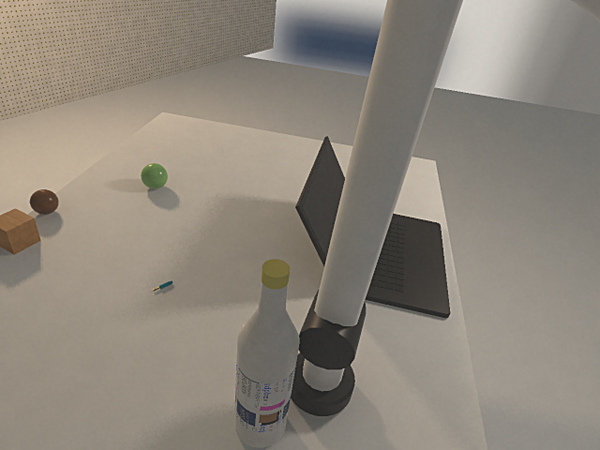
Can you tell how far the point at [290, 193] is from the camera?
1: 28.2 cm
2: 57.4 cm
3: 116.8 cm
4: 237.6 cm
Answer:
3
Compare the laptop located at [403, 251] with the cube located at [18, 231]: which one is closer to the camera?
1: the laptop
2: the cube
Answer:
2
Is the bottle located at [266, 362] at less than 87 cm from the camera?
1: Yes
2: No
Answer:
1
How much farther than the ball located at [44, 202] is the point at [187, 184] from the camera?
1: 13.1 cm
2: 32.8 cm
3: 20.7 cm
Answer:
3
